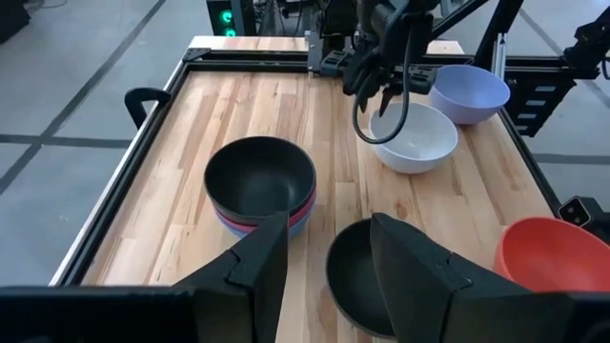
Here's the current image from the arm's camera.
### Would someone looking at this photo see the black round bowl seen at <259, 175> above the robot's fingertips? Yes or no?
Yes.

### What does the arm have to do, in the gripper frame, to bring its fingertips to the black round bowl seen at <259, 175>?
You'd move 8.7 cm left, 11.6 cm down and 36.8 cm forward.

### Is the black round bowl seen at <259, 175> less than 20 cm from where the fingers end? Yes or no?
no

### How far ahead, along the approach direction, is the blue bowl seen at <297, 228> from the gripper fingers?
About 28.3 cm.

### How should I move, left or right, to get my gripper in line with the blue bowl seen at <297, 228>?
That's left.

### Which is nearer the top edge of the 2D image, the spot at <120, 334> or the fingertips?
The fingertips are closer to the top edge than the spot at <120, 334>.

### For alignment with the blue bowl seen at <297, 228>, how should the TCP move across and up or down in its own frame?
The in-plane displacement from the gripper axis to the blue bowl seen at <297, 228> amounts to 2.4 cm left and 16.2 cm down.

